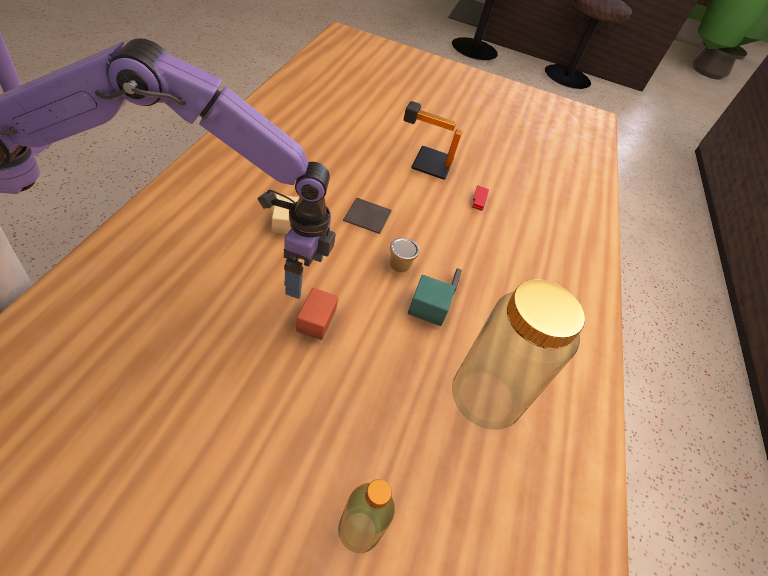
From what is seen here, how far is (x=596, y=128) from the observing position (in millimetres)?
1851

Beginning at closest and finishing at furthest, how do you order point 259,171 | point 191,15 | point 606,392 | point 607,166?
point 606,392 < point 259,171 < point 607,166 < point 191,15

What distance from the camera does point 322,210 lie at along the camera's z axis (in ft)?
2.62

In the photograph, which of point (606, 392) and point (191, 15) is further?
point (191, 15)

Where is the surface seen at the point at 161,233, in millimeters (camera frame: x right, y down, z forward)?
(-513, -126, 1124)

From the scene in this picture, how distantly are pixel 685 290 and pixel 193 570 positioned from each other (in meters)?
2.64

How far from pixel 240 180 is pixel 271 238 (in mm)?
229

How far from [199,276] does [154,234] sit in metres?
0.17

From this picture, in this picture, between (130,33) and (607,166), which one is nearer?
(607,166)

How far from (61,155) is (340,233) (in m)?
1.91

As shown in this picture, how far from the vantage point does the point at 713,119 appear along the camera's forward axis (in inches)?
158.54

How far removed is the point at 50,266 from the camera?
193.9 cm

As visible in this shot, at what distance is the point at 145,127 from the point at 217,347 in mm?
2144

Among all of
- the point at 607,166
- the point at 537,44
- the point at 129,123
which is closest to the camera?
the point at 607,166

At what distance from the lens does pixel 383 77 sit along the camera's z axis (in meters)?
1.81

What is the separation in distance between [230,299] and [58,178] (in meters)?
1.78

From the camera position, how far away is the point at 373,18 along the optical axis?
13.473 ft

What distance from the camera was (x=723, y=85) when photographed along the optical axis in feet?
15.00

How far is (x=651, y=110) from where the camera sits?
3921 mm

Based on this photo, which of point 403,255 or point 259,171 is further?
point 259,171

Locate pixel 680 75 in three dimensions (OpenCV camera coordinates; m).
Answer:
(2.761, -1.979, 4.539)

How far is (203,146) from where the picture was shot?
1356 mm

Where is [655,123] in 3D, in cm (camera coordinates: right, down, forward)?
(210.5, -127.5, 377.9)
